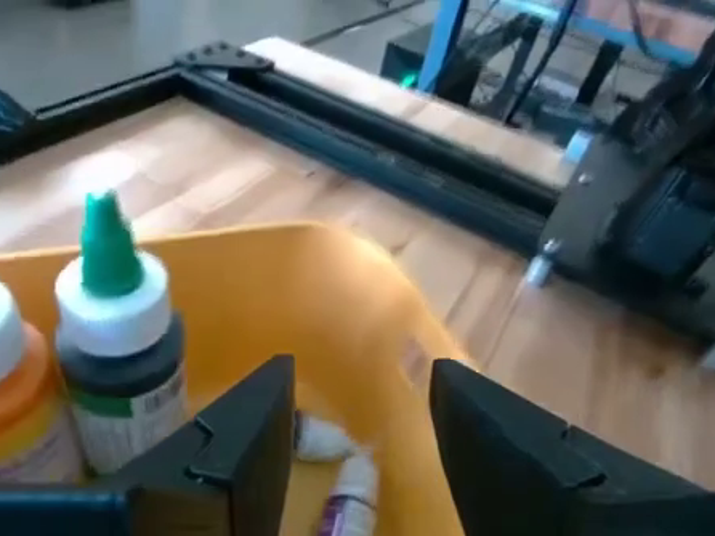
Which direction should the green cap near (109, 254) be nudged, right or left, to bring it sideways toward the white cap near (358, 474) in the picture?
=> right
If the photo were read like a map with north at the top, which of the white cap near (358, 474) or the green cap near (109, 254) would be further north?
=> the green cap
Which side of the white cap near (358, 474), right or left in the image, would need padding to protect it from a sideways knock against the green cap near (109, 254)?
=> left
